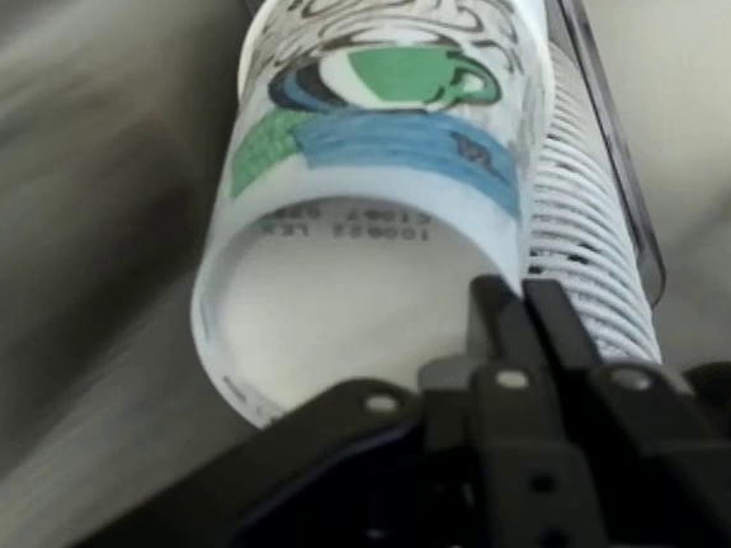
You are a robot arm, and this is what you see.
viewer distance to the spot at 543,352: 14.4 centimeters
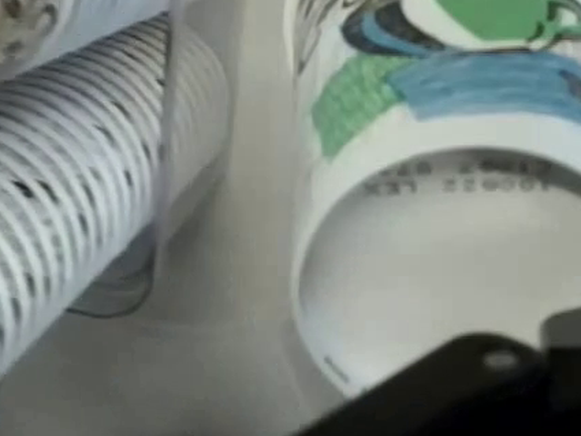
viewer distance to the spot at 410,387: 11.5 centimeters
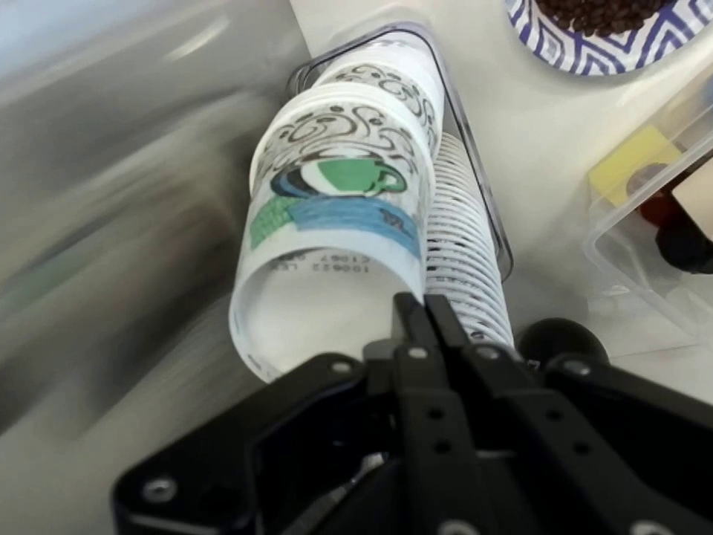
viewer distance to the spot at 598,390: 11.6 centimeters
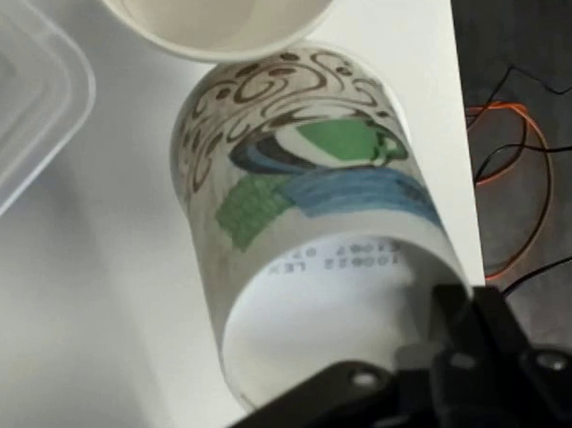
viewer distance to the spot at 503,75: 121.0 centimeters
